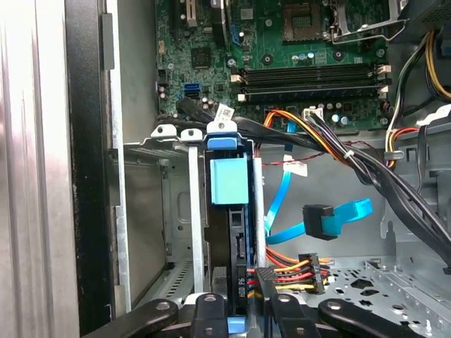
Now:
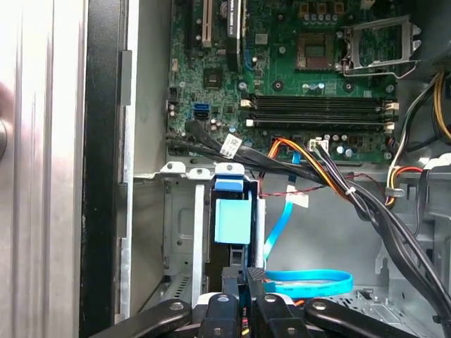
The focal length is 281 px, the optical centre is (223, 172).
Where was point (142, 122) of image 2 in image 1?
[132, 101]
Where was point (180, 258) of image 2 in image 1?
[182, 243]
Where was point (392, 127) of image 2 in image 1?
[386, 89]
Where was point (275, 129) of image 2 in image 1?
[268, 103]
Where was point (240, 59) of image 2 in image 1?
[227, 33]
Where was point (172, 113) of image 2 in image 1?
[162, 95]
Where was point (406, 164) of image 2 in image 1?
[403, 127]
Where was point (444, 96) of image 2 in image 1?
[436, 56]
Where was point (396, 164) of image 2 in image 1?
[393, 127]
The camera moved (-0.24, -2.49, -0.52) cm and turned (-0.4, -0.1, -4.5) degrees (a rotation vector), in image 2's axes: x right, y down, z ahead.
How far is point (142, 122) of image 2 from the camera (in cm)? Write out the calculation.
Match in image 1: (132, 101)
Lens distortion: small
Without the rotation = (132, 101) rotated by (0.4, 0.1, 4.5) degrees = (138, 92)
Shift in y = 92 − 122 = -30 px
Pixels from centre = 92 − 172 = -80 px
Depth = (focal length × move down − pixels from centre × move ahead) ÷ shift = (281 × (-2.49) − (-80) × (-0.52)) ÷ (-30) = (-699.69 − 41.6) ÷ (-30) = -741.29 ÷ (-30) = 24.7 cm
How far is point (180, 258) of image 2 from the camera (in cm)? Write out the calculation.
Match in image 1: (182, 243)
Lens distortion: small
Without the rotation = (182, 243) rotated by (0.4, 0.1, 4.5) degrees = (177, 237)
Shift in y = 237 − 258 = -21 px
Pixels from centre = 237 − 172 = 65 px
Depth = (focal length × move down − pixels from centre × move ahead) ÷ shift = (281 × (-2.49) − 65 × (-0.52)) ÷ (-21) = (-699.69 − (-33.8)) ÷ (-21) = -665.89 ÷ (-21) = 31.7 cm
